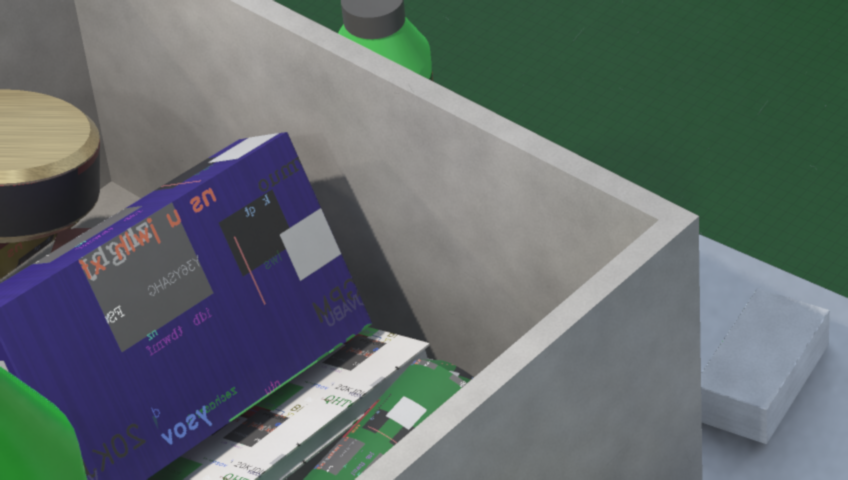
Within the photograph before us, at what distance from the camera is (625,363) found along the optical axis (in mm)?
1074

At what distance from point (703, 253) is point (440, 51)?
4.449ft

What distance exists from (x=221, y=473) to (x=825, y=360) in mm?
293

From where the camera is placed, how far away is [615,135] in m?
2.525

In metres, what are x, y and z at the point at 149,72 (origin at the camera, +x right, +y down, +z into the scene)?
(-0.130, -0.080, 1.285)

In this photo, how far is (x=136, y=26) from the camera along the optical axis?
1.269 metres

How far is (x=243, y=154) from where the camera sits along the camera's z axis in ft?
3.823

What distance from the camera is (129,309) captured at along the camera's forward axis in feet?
3.662

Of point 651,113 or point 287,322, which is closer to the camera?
point 287,322

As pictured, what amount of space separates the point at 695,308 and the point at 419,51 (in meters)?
0.261

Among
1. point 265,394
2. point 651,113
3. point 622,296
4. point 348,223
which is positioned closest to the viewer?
point 622,296

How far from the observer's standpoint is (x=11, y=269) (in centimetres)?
122.7

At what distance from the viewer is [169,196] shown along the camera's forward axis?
45.10 inches

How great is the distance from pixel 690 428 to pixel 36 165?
0.977ft

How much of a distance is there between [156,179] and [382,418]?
0.274 m

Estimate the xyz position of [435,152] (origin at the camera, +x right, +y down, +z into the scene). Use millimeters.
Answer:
(5, -37, 1153)

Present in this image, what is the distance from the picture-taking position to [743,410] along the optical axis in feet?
3.936

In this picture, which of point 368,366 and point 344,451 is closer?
point 344,451

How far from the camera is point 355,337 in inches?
47.55

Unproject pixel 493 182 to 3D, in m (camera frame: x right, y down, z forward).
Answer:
(0.029, -0.024, 1.135)

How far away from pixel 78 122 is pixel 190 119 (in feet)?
0.356

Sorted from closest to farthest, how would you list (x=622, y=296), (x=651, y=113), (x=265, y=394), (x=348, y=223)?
(x=622, y=296), (x=265, y=394), (x=348, y=223), (x=651, y=113)
